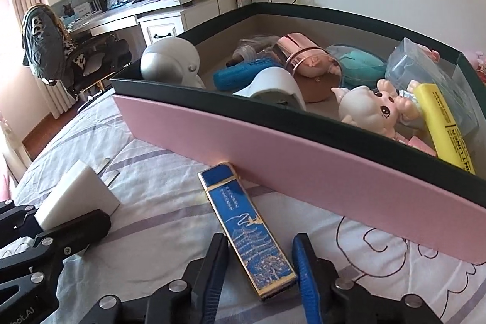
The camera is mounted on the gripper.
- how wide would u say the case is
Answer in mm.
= 19
